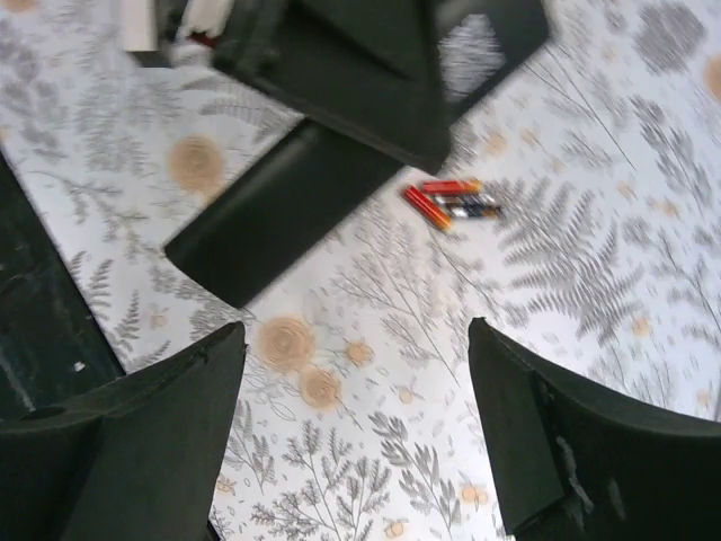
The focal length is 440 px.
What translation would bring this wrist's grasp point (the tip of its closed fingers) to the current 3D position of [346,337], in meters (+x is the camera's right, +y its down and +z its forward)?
(-0.009, 0.027, 0.178)

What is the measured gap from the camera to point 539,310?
1.113ft

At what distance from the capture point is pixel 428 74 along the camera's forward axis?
13.5 cm

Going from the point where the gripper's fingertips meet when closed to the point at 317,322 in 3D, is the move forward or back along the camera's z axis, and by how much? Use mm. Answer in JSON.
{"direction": "forward", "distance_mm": 177}

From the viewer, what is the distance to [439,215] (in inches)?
12.80

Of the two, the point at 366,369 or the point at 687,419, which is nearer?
the point at 687,419

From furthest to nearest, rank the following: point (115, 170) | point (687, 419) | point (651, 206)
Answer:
1. point (651, 206)
2. point (115, 170)
3. point (687, 419)

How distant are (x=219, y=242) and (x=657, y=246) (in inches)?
13.61

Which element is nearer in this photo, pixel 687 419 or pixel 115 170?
pixel 687 419

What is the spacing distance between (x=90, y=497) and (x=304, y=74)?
0.104 m

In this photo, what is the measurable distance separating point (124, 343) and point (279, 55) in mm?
273

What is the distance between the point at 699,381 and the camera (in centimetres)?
34.8

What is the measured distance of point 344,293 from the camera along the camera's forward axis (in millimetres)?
328

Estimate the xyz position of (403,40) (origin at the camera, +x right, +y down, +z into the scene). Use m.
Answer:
(0.012, -0.067, 0.125)

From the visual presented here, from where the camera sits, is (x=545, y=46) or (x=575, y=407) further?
(x=545, y=46)

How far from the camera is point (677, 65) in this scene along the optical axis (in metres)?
0.352

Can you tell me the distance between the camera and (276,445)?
32.2 cm

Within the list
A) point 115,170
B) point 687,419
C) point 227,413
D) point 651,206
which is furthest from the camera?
point 651,206

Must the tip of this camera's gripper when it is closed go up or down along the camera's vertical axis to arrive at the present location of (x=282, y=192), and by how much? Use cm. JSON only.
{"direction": "up", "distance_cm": 4.7}

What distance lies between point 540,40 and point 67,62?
32.9cm

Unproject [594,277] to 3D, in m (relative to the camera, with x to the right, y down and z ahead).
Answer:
(0.182, 0.002, 0.343)

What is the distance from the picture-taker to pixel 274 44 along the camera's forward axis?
110 mm

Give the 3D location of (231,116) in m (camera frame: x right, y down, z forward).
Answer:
(-0.095, -0.117, 0.324)

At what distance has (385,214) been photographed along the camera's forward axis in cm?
33.2

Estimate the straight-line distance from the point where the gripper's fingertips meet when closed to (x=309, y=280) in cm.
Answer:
18.2

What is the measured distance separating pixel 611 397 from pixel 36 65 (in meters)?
0.402

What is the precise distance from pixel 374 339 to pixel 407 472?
103mm
